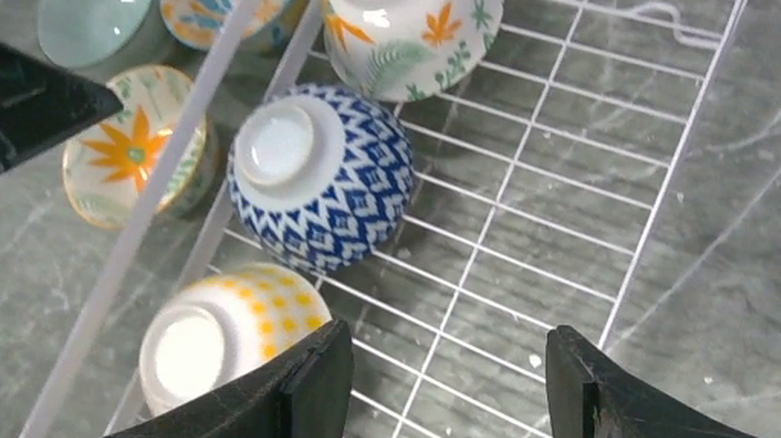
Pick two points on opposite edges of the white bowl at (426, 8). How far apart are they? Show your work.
Actual size ≈ 10.5 cm
Edges: (324, 8), (502, 8)
Apparent size = 502 - 324 = 178 px
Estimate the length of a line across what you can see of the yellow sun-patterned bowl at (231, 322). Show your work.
Actual size ≈ 9.7 cm
Edges: (140, 368), (308, 284)
Apparent size = √((308 - 140)² + (368 - 284)²) = 188 px
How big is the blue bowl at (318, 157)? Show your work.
Actual size ≈ 10.0 cm
Edges: (256, 109), (386, 239)
Apparent size = √((386 - 256)² + (239 - 109)²) = 184 px
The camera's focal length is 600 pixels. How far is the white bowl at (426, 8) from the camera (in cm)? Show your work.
Depth = focal length · actual size / apparent size = 600 · 10.5 / 178 = 35.4 cm
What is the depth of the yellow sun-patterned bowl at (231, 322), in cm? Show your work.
Depth = focal length · actual size / apparent size = 600 · 9.7 / 188 = 31.0 cm
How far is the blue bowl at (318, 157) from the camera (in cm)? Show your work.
Depth = focal length · actual size / apparent size = 600 · 10.0 / 184 = 32.6 cm
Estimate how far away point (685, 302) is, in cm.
34.5
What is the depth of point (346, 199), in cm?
32.4
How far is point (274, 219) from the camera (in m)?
0.328
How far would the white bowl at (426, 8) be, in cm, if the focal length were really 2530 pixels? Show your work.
Depth = focal length · actual size / apparent size = 2530 · 10.5 / 178 = 149.2 cm
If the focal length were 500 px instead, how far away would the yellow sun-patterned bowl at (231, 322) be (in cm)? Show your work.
Depth = focal length · actual size / apparent size = 500 · 9.7 / 188 = 25.8 cm
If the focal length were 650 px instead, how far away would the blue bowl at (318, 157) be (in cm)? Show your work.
Depth = focal length · actual size / apparent size = 650 · 10.0 / 184 = 35.3 cm
